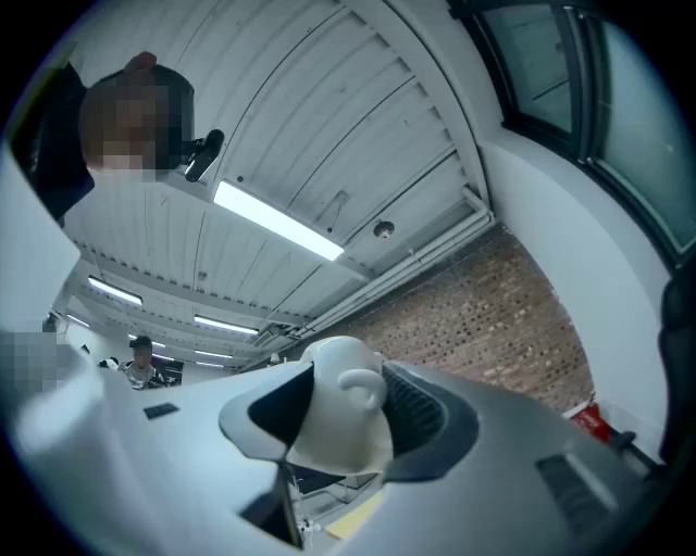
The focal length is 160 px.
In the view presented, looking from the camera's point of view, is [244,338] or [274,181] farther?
[244,338]

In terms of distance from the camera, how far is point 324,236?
4.568ft

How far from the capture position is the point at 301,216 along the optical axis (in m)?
1.523

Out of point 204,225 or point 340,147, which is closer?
point 340,147

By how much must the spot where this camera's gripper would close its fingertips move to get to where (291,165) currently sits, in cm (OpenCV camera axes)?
(-45.3, -96.2, 101.6)

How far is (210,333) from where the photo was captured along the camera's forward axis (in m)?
3.167

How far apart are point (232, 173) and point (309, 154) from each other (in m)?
0.657

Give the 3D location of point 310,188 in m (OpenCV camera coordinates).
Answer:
(-0.341, -0.795, 1.314)

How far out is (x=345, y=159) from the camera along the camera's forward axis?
1.164 metres

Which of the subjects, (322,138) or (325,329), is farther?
(325,329)

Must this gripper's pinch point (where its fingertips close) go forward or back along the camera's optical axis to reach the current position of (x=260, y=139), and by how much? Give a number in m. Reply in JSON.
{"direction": "forward", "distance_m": 0.797}

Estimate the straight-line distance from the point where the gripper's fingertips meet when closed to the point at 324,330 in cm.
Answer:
320.7

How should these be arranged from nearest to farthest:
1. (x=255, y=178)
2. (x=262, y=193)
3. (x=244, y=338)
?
(x=255, y=178), (x=262, y=193), (x=244, y=338)

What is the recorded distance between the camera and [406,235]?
1980mm

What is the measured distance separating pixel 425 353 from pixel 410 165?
199.2cm

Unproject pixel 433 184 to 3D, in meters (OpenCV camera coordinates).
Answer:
(0.863, -0.977, 1.444)

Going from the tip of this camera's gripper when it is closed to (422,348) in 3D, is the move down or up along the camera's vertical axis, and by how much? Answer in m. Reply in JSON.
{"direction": "down", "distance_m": 0.771}

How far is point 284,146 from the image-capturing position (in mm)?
988

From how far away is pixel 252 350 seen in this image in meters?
4.190

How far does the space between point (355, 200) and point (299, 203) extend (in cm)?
52.6

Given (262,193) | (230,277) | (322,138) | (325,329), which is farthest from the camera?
(325,329)

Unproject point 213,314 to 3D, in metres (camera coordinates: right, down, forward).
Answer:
(-2.649, 0.696, 2.633)

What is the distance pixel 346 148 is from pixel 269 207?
0.761m

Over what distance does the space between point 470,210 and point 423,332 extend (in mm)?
1617

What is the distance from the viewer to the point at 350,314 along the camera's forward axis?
9.067ft

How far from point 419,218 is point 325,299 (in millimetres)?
1976

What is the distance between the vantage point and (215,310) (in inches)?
88.33
